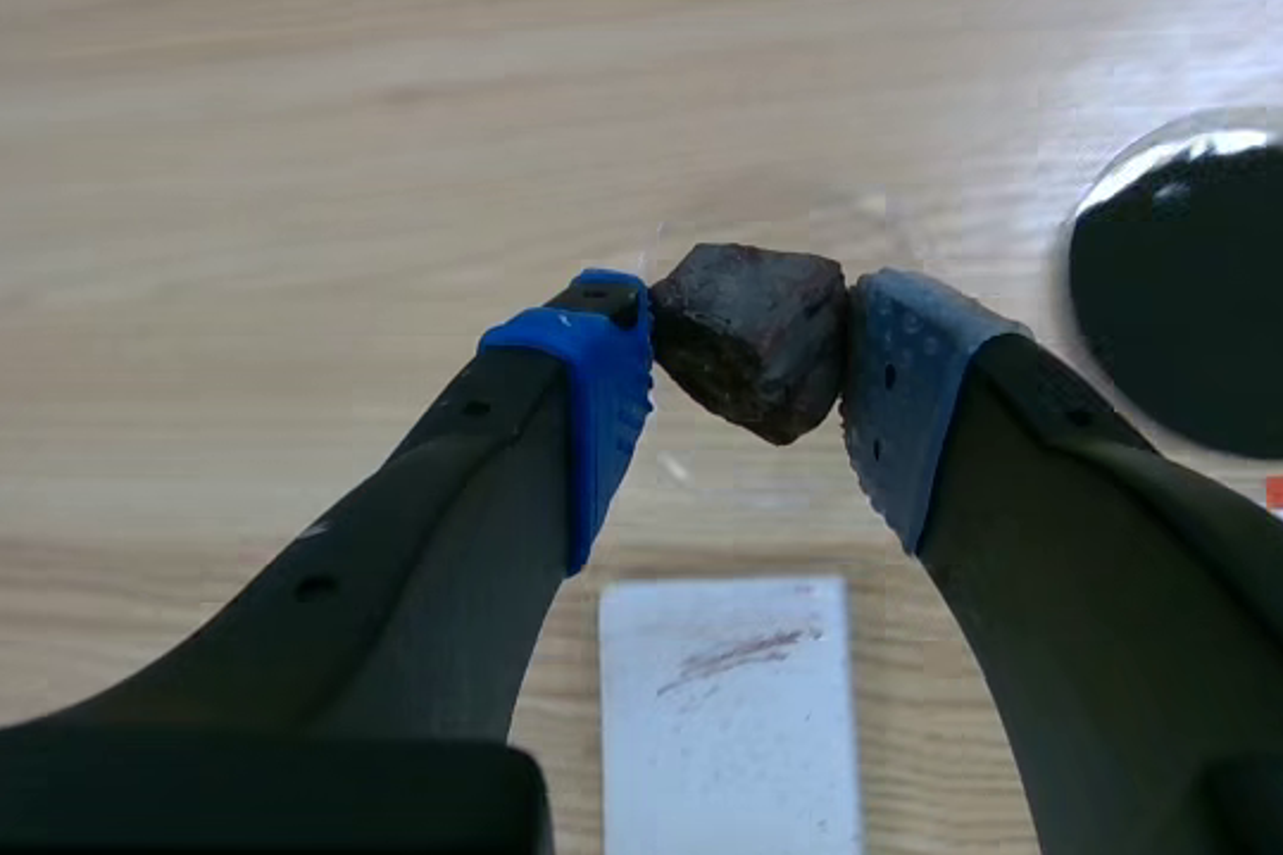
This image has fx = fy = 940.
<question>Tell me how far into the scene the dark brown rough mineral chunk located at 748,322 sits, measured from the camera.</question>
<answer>I'd say 13.1 cm.</answer>
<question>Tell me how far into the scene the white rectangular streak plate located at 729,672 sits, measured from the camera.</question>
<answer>I'd say 22.7 cm.</answer>
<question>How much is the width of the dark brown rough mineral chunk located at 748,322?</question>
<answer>Probably around 2.8 cm.</answer>
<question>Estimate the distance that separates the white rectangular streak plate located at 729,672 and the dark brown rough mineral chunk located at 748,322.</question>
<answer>They're about 12.9 cm apart.</answer>
